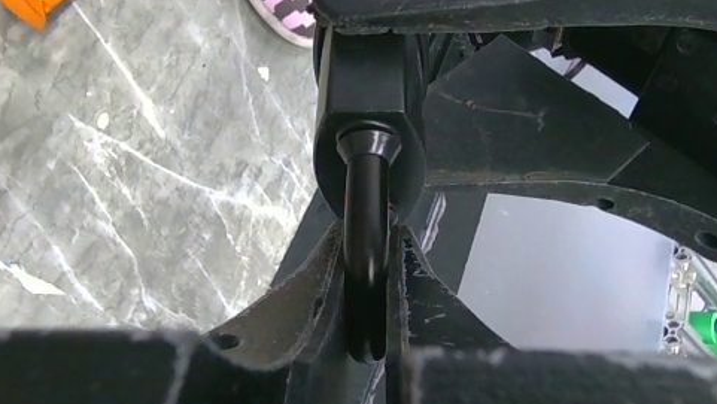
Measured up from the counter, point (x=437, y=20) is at 10 inches.
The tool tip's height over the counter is 8 inches.
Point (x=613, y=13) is 11 inches above the counter.
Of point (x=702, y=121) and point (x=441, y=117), point (x=702, y=121) is higher.
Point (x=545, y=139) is 9 inches above the counter.
